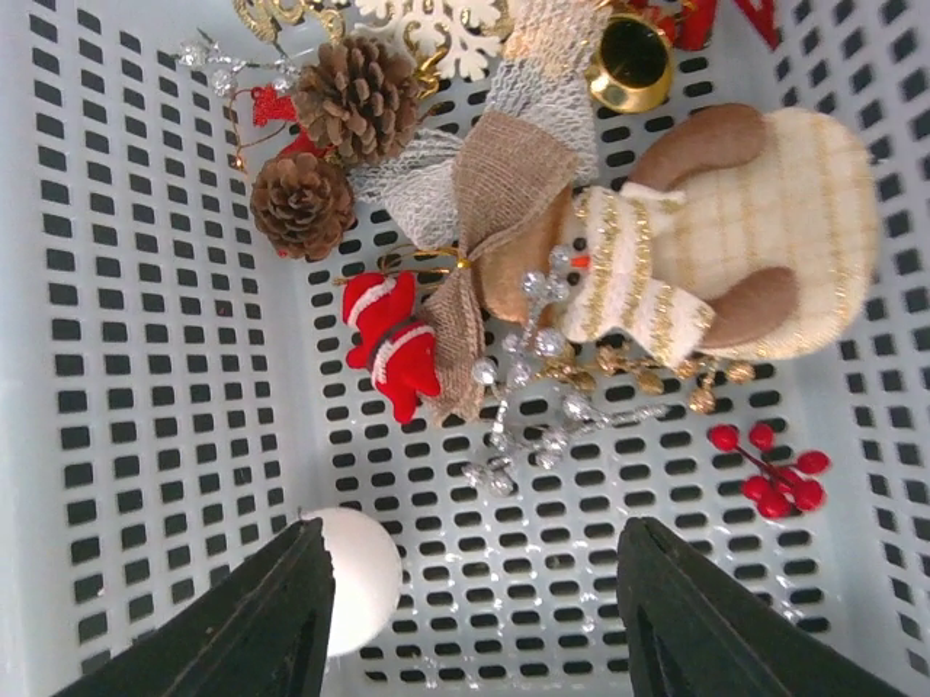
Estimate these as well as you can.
- Were the photo reflected across its horizontal midline, where would the gold bell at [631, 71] end up, right or left?
- right
- Seen from the camera, would moving rightward make the gripper's sideways miss of the gold bell worse?
- no
